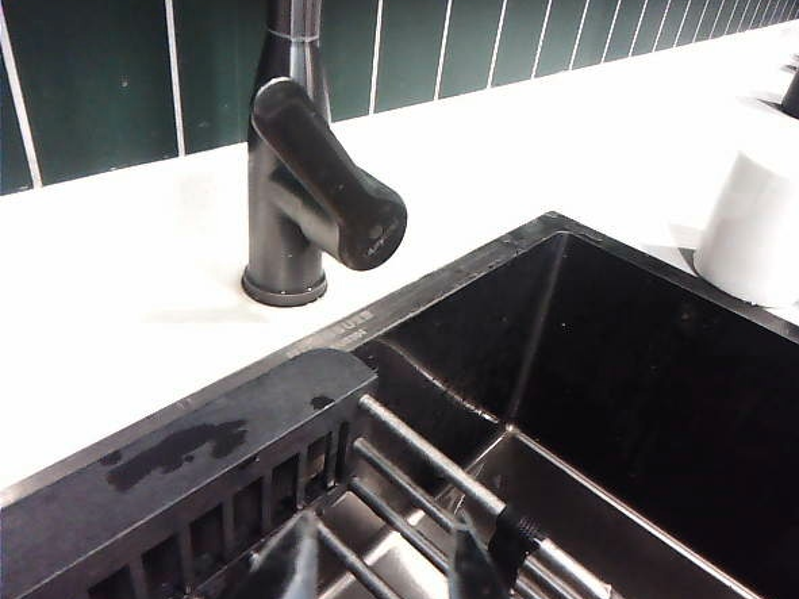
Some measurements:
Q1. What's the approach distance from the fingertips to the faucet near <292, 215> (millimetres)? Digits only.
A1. 218

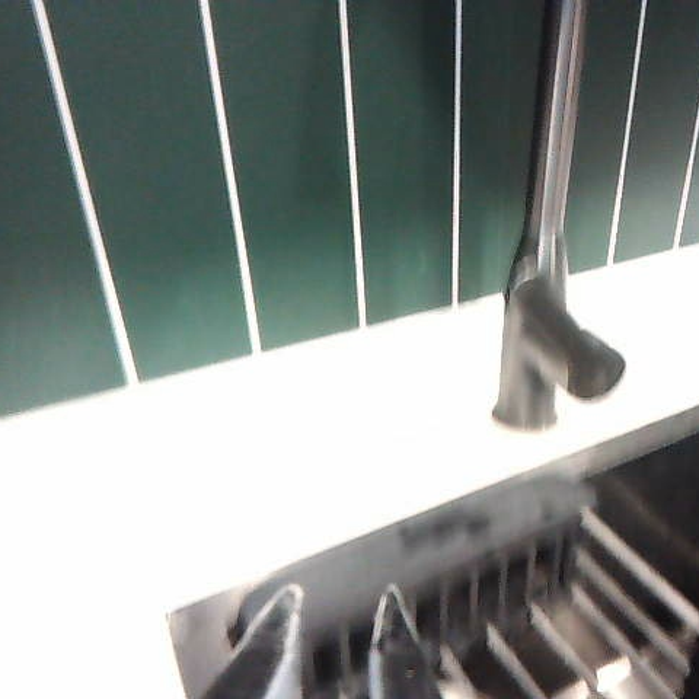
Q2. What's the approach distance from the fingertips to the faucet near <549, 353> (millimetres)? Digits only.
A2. 277

